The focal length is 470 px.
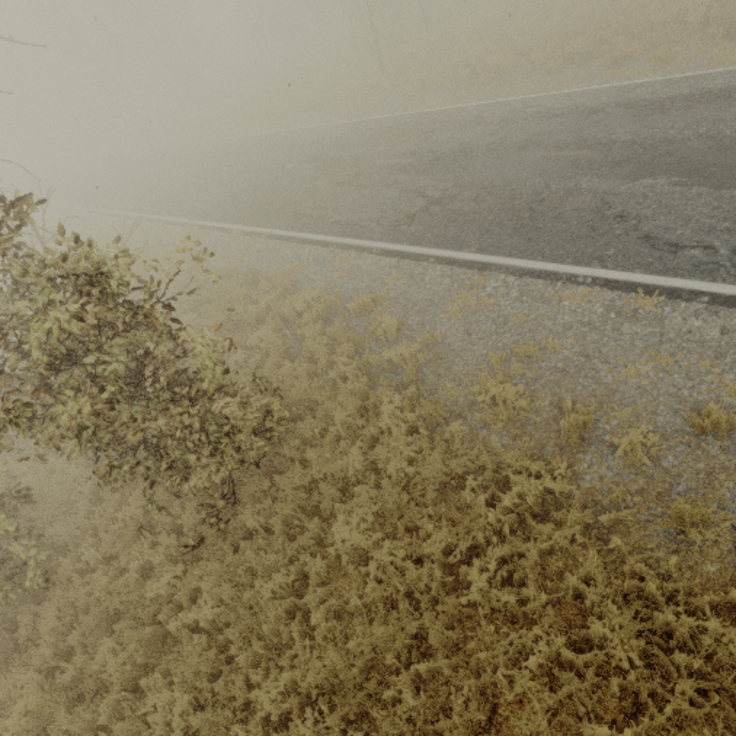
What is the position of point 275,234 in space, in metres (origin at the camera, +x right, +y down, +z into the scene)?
(-2.81, -4.05, 14.15)

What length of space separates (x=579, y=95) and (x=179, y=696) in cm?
1538

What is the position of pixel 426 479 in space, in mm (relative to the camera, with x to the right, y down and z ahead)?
(804, 1520, 6366)

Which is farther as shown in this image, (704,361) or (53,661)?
(53,661)

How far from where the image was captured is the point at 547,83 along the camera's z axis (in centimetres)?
1437

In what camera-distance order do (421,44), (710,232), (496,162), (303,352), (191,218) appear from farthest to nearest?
(421,44)
(191,218)
(496,162)
(303,352)
(710,232)

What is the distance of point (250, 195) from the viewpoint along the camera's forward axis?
56.6 ft

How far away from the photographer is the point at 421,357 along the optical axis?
7.80m

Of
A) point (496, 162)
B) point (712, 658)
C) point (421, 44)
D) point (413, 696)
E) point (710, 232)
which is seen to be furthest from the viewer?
point (421, 44)

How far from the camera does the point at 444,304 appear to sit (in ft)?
29.5

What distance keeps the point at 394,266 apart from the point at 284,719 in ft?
27.5

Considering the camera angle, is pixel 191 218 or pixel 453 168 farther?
pixel 191 218

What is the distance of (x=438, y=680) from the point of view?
502cm

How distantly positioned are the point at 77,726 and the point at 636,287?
993cm

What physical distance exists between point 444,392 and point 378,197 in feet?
24.9

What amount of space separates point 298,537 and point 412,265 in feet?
20.8

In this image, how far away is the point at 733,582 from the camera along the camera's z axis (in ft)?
15.0

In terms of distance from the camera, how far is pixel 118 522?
26.0 ft

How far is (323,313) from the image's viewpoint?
1015 centimetres

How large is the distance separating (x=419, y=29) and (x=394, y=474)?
26881 millimetres

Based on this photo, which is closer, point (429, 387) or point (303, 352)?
point (429, 387)

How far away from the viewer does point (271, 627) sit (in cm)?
582
